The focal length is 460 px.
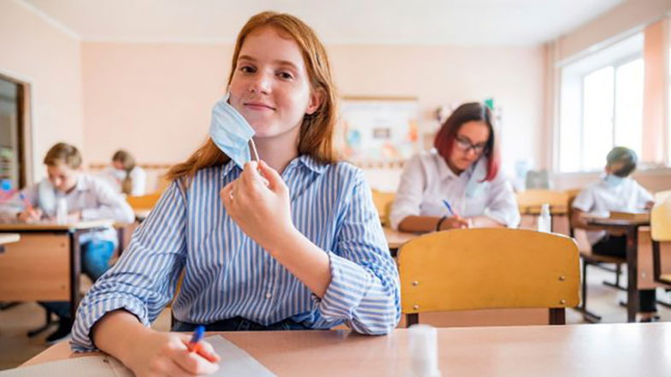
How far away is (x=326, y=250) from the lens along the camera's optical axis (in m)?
0.90

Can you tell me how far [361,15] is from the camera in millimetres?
5562

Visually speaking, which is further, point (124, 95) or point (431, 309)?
point (124, 95)

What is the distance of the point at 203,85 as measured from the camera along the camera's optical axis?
258 inches

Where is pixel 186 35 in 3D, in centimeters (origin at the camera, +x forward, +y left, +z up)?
(630, 203, 209)

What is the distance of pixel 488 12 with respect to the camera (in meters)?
5.41

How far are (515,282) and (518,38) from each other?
617 cm

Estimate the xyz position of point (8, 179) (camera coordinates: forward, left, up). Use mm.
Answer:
(5035, 3565, 103)

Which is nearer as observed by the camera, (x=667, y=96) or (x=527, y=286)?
(x=527, y=286)

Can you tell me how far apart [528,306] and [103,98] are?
6.78 metres

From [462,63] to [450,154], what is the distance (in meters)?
4.86

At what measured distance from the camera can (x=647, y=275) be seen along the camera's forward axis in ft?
8.39

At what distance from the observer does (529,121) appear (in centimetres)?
674

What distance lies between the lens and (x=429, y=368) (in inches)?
19.2

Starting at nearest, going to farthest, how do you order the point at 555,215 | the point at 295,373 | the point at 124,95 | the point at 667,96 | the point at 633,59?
1. the point at 295,373
2. the point at 555,215
3. the point at 667,96
4. the point at 633,59
5. the point at 124,95

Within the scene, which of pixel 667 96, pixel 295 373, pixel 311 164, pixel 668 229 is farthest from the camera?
pixel 667 96

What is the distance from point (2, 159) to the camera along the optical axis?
5016 mm

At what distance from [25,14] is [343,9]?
3516mm

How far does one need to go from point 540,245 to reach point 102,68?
22.5ft

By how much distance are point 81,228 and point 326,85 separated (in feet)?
7.30

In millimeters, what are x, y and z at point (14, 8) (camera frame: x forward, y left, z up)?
(4902, 3407, 1917)

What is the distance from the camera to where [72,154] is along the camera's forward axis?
10.1 feet

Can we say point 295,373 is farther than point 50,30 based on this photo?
No
